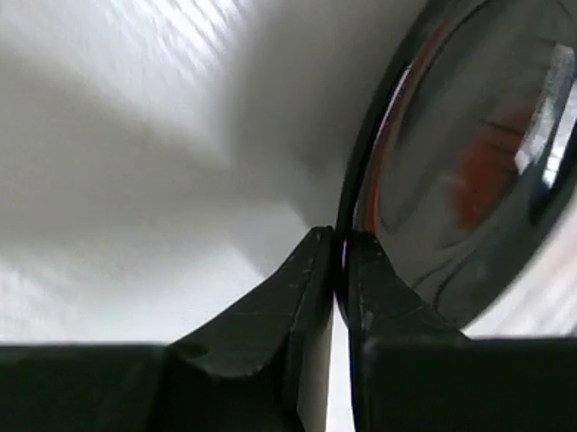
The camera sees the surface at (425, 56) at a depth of 14.0 cm.
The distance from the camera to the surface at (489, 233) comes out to 19.7 cm.
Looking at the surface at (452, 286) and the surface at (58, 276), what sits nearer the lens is the surface at (58, 276).
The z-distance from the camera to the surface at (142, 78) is 12.0 cm.
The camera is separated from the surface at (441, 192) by 17.2 cm.
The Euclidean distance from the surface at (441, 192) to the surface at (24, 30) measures 11.8 cm.
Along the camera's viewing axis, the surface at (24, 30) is 10.4 cm out.
